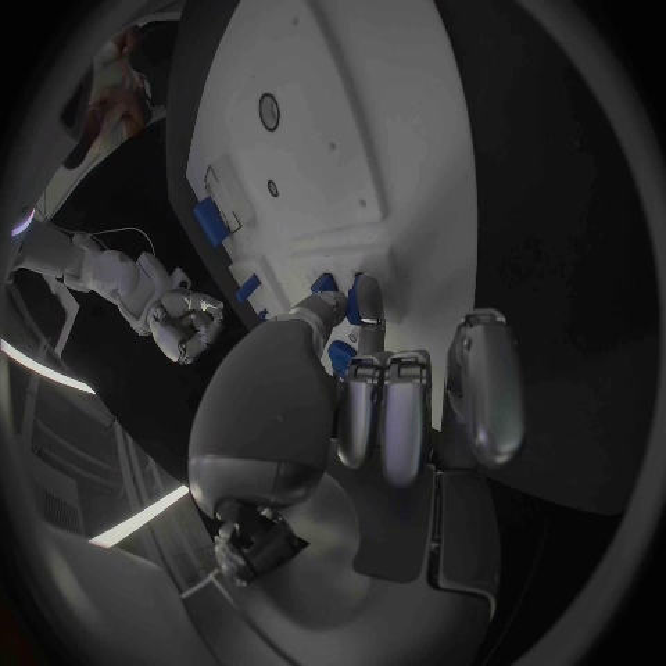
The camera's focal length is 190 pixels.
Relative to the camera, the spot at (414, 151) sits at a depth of 6.9 cm.
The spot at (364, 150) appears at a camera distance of 7.6 cm.
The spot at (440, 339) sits 13.0 cm from the camera.
